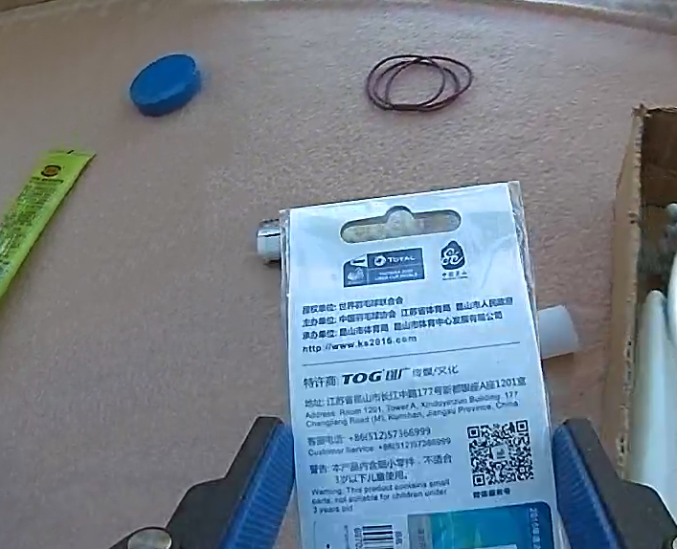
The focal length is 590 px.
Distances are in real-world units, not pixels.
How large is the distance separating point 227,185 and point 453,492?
0.800ft

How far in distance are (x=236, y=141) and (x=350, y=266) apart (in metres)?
0.228

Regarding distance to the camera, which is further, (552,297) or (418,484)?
(552,297)

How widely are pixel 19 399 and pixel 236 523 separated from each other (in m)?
0.247

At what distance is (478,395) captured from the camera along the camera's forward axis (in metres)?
0.116

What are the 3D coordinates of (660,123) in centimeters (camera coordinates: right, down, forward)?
(13.5, -6.5, 21.8)

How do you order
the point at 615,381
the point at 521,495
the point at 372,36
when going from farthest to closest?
the point at 372,36 → the point at 615,381 → the point at 521,495

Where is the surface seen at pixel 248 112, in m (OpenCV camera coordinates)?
(-0.056, -0.098, 0.348)

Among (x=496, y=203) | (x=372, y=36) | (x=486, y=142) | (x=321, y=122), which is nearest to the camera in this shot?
(x=496, y=203)

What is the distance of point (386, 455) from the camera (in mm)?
116

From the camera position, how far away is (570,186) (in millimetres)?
277

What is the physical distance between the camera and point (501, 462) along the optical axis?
111mm

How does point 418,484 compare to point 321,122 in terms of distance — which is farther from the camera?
point 321,122

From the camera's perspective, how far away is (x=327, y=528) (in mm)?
113

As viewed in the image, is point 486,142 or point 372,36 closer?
point 486,142

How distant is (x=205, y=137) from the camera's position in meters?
0.344

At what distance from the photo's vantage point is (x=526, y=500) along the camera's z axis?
0.108 m

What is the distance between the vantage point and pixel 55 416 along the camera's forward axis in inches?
10.58

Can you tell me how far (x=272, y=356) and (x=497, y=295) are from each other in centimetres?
15.7

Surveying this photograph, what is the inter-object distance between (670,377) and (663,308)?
0.029 m

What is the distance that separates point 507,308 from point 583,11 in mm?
315

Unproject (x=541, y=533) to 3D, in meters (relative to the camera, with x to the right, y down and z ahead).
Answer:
(0.040, 0.053, 0.106)

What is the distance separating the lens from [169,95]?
0.357 metres
